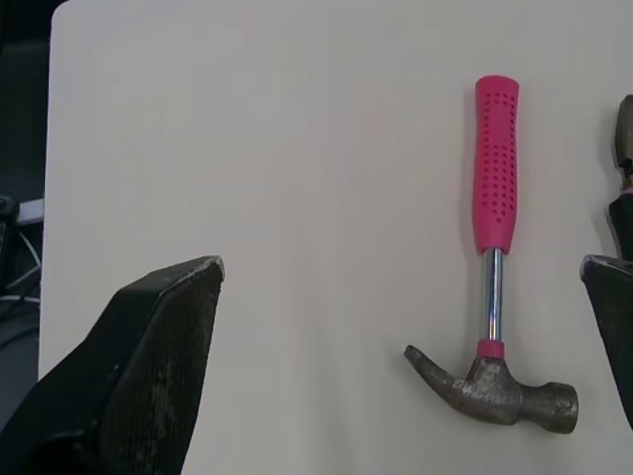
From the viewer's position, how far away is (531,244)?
0.812 ft

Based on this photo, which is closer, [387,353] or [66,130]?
[387,353]

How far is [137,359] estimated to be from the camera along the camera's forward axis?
0.065 m

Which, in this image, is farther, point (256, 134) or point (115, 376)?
point (256, 134)

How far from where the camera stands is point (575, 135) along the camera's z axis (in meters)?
0.269

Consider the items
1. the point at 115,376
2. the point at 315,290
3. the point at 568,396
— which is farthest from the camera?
the point at 315,290

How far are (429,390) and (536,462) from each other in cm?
5.2

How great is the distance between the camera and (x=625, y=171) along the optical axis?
255 mm

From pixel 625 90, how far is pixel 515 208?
0.109 metres

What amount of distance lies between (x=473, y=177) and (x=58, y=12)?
28.4 centimetres

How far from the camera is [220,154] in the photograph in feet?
0.934

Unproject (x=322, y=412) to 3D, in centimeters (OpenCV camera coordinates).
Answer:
(0.3, 7.6, 22.8)

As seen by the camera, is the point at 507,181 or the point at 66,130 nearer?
the point at 507,181

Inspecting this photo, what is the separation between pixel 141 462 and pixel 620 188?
0.869 ft

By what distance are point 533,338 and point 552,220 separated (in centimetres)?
6.2

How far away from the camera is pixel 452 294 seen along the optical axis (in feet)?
0.792

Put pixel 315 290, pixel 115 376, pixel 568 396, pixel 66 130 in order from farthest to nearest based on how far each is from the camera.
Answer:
1. pixel 66 130
2. pixel 315 290
3. pixel 568 396
4. pixel 115 376

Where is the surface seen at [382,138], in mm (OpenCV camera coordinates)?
(35, -54, 279)

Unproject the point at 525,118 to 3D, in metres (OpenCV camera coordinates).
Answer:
(0.114, -0.065, 0.276)

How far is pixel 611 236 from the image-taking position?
0.246 m

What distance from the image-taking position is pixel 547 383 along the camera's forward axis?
8.76 inches

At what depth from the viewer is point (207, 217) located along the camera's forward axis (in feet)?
0.886

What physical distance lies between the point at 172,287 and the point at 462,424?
0.179 meters
